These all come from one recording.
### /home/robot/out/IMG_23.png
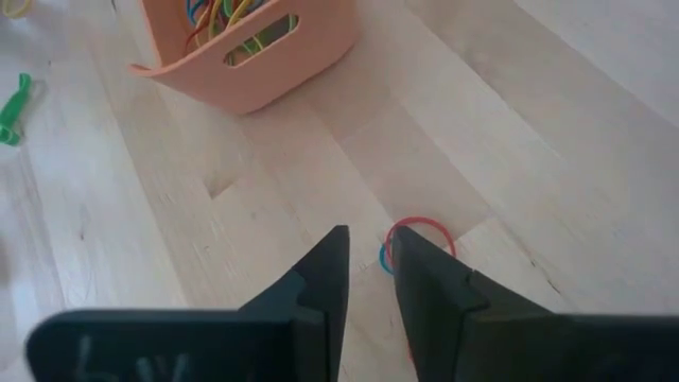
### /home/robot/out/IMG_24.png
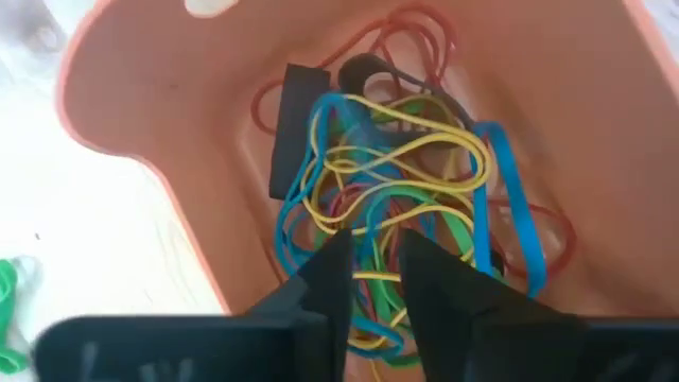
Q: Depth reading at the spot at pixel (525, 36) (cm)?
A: About 10.7 cm
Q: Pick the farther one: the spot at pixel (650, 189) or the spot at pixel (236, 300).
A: The spot at pixel (236, 300)
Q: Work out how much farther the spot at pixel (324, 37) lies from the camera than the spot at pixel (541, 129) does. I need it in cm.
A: About 3.1 cm
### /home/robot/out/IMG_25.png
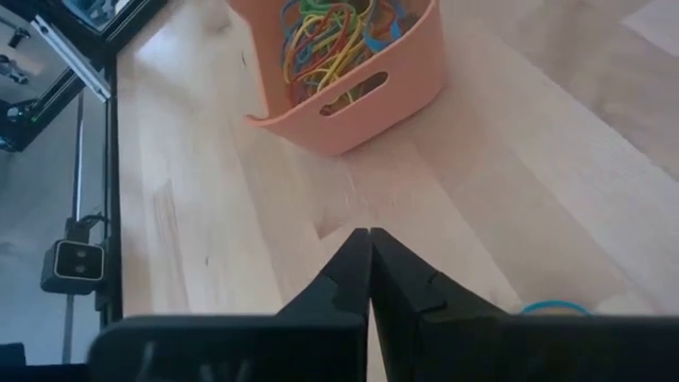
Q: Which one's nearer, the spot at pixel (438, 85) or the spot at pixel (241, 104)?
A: The spot at pixel (438, 85)
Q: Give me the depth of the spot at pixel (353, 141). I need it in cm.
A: About 25.4 cm
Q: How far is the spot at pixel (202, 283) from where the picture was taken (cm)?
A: About 30.1 cm
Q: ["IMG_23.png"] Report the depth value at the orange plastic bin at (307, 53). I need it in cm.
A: About 21.0 cm
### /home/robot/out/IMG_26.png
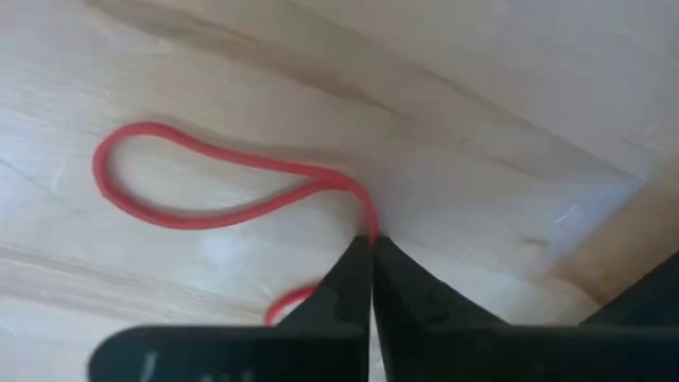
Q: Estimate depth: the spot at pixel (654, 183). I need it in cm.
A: About 9.0 cm
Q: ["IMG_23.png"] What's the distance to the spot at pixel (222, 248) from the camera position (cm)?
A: About 22.7 cm
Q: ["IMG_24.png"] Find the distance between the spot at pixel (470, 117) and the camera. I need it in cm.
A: About 14.7 cm
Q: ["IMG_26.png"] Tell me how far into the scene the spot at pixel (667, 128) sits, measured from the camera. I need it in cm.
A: About 8.1 cm
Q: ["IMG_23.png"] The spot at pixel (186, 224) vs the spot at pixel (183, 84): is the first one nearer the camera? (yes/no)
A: No
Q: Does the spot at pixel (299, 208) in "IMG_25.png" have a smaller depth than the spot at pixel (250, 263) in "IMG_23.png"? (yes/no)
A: No
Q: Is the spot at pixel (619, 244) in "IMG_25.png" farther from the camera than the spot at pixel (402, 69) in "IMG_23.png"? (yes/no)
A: No
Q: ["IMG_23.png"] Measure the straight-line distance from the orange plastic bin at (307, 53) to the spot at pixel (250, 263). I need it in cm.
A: About 13.5 cm
